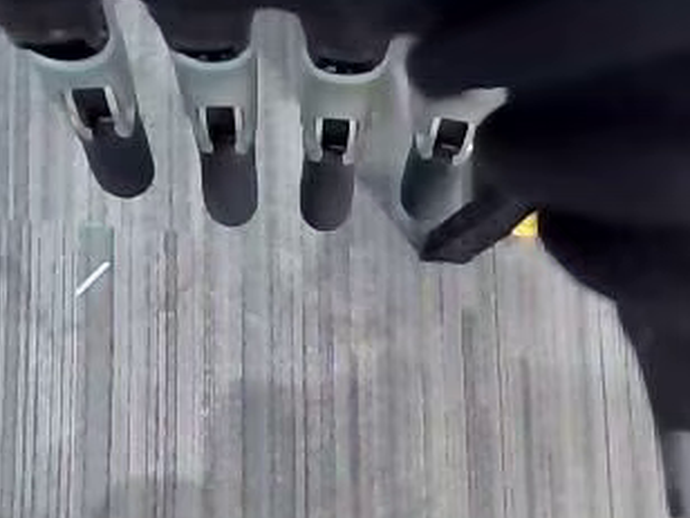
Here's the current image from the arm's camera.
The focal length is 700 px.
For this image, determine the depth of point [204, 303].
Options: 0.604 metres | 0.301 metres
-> 0.604 metres
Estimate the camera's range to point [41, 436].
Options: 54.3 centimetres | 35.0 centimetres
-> 54.3 centimetres
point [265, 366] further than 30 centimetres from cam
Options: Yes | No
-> Yes
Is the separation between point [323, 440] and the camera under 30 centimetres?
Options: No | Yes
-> No
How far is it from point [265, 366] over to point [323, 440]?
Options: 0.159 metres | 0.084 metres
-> 0.084 metres
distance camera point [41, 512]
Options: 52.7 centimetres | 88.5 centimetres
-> 52.7 centimetres
